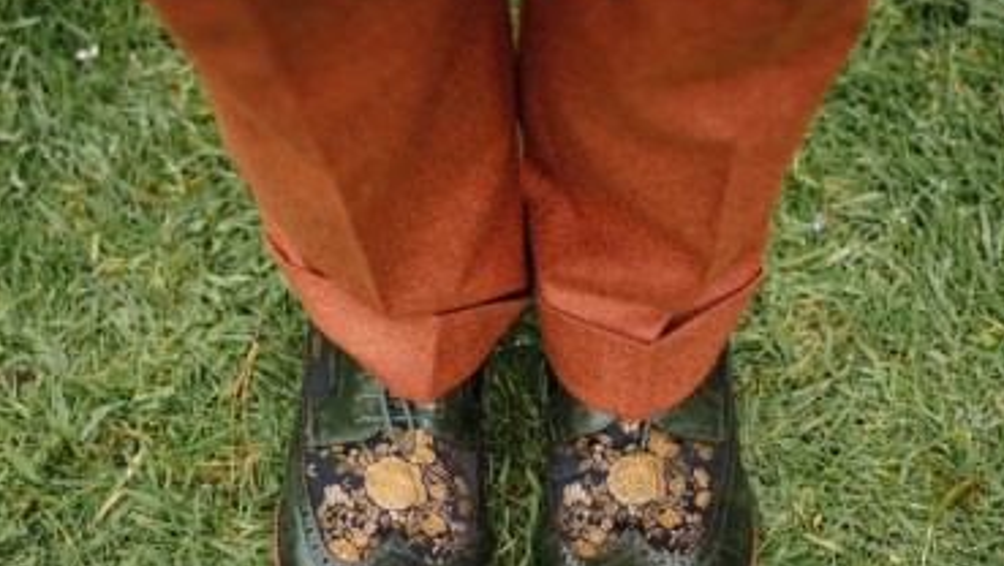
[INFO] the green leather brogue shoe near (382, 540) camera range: 73 centimeters
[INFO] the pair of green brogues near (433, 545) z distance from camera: 74 centimeters
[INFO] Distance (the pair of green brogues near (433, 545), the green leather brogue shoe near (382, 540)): 3 centimeters
